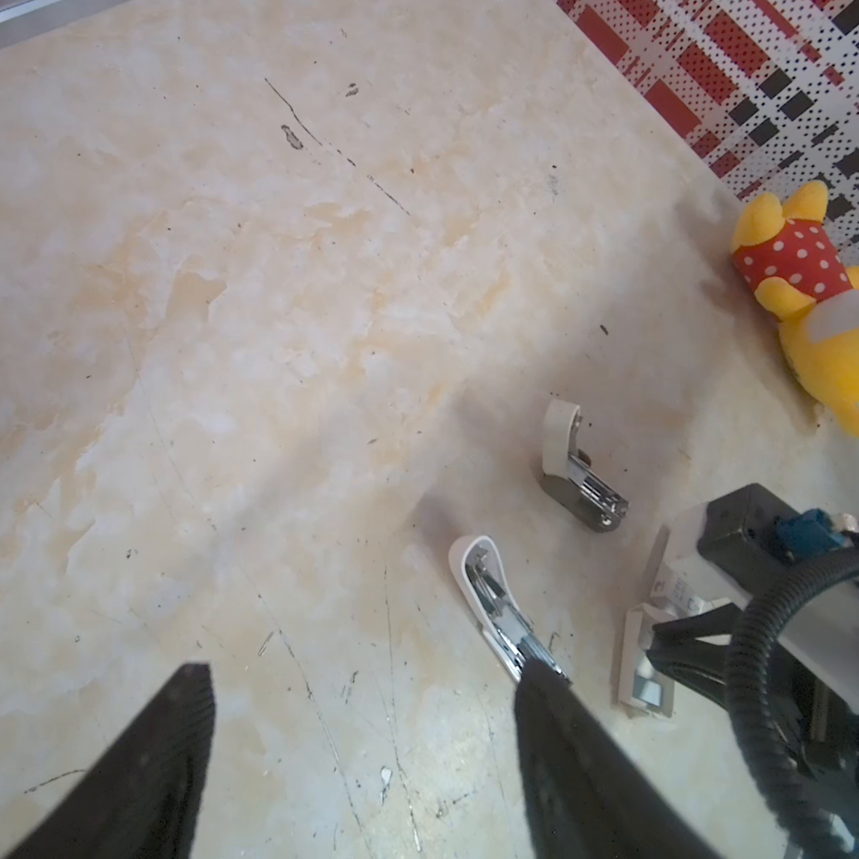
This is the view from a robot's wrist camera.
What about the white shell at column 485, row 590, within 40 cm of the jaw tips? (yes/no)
Yes
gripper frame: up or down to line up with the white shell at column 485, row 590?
Down
